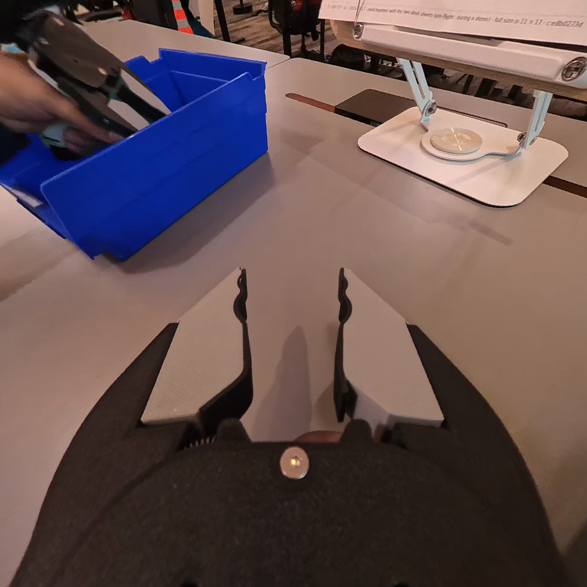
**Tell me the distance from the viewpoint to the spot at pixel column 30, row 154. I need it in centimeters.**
Roughly 31.3 cm.

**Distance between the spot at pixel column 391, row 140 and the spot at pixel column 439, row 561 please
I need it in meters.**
That's roughly 0.437 m.

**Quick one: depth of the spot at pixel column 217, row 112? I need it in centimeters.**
28.1 cm from the camera.

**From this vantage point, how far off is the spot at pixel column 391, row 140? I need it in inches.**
It's about 14.2 in away.

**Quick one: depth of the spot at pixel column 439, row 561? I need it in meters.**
It's roughly 0.038 m from the lens.

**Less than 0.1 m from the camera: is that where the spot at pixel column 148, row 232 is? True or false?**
False.

